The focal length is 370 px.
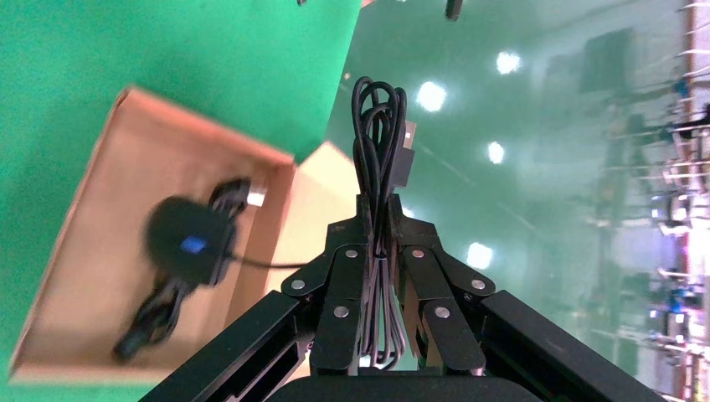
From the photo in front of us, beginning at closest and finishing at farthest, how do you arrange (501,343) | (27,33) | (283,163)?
(501,343) → (27,33) → (283,163)

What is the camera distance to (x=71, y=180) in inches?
11.63

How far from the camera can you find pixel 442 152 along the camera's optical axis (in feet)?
5.026

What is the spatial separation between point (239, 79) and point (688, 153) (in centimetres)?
472.2

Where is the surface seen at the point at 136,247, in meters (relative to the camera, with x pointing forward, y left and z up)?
(0.323, 0.197, -0.038)

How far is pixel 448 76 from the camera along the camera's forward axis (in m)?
1.574

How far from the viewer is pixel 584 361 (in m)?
0.075

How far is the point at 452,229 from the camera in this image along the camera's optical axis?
154.5cm

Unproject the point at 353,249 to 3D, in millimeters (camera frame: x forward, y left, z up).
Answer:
(118, 1, -14)

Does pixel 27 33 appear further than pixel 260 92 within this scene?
No

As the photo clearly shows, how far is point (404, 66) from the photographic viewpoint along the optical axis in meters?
1.413

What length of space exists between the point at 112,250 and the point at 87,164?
0.246 feet

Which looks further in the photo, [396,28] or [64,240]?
[396,28]

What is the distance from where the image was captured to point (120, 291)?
1.028ft

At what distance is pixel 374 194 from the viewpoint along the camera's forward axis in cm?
14.9

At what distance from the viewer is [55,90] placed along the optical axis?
29.0cm

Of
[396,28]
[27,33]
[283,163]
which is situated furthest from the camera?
[396,28]

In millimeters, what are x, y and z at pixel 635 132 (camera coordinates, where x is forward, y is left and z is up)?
(3208, -2463, 642)

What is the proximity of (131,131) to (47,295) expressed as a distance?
14.8 centimetres

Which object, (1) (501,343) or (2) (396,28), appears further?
(2) (396,28)

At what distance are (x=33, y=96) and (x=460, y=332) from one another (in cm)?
35.8

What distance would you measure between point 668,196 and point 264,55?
4607 mm
